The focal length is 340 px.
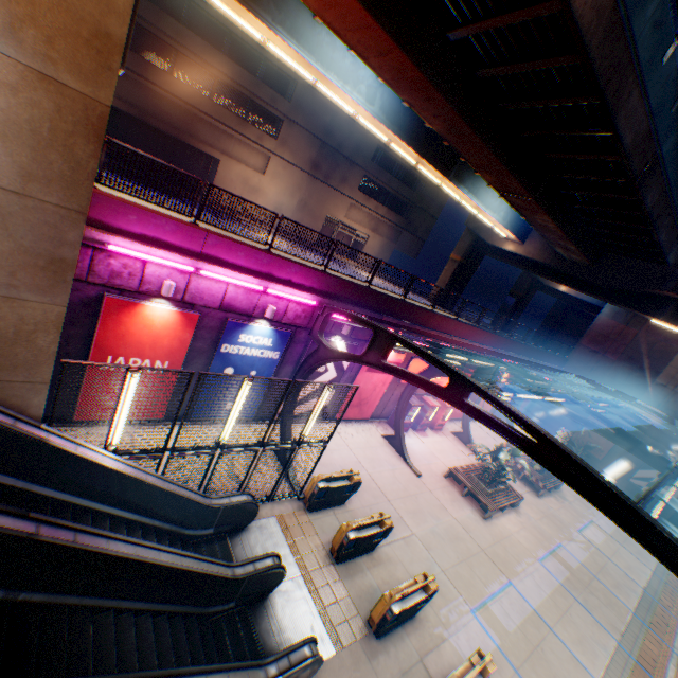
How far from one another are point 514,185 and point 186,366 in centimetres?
1584

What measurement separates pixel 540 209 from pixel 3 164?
63.7ft

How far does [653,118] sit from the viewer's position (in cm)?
1156

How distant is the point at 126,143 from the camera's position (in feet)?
83.3

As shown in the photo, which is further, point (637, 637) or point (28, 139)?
point (637, 637)

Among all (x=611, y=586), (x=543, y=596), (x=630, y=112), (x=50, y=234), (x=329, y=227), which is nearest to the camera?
(x=50, y=234)

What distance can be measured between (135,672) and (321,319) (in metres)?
9.94

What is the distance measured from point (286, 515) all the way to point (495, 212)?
74.9 ft

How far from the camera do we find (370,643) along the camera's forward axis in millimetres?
8797

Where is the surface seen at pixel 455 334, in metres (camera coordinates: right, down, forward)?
(6.77, -0.28, 19.80)

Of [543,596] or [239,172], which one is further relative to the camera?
[239,172]

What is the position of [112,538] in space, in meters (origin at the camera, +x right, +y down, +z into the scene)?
(-3.66, 3.23, 5.49)

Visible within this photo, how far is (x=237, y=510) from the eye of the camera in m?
9.51

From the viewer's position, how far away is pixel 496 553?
14148 mm

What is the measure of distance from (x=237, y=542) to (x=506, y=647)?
891cm

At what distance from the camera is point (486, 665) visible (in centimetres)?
823

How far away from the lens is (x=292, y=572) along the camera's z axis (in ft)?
31.4

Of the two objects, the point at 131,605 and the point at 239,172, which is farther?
the point at 239,172

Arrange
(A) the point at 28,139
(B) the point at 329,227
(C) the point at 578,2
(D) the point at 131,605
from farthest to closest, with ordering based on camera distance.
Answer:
(B) the point at 329,227 → (C) the point at 578,2 → (D) the point at 131,605 → (A) the point at 28,139

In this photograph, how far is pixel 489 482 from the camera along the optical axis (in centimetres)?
1675

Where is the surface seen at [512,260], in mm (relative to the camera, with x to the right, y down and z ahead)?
(14841, -6762, 29047)

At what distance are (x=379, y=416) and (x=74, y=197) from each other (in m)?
17.7

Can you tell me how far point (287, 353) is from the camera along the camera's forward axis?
546 inches
